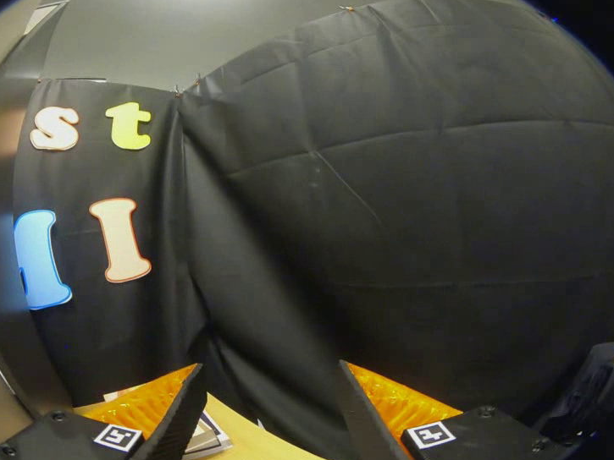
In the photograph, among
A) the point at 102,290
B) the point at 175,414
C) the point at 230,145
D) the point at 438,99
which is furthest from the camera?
the point at 230,145

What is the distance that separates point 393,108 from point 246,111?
48.8cm

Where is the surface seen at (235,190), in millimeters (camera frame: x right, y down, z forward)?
(-222, -145, 824)

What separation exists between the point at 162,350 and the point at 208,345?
19.1cm

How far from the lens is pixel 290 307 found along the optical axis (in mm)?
744

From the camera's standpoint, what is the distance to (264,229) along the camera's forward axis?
0.772 meters

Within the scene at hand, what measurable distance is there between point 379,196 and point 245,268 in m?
0.480

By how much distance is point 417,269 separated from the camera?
21.20 inches

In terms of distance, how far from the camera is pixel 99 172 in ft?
2.324

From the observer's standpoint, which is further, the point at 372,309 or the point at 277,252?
the point at 277,252

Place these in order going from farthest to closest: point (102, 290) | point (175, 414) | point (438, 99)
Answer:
point (102, 290), point (438, 99), point (175, 414)

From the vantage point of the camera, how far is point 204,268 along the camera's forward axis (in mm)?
886

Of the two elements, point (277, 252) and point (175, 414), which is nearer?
point (175, 414)

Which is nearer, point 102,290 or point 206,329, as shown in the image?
point 102,290

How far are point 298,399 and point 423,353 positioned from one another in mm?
500

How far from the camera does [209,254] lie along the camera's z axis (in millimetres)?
878

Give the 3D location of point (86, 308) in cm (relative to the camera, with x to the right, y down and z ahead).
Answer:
(-64.0, 24.9, 56.3)

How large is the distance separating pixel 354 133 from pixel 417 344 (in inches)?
22.71

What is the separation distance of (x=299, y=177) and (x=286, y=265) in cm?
27.4

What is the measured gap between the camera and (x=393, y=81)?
0.533 metres

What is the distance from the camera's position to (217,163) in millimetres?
881

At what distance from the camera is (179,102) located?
1.067 meters

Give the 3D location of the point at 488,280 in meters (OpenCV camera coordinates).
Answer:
(0.382, 0.105, 0.462)
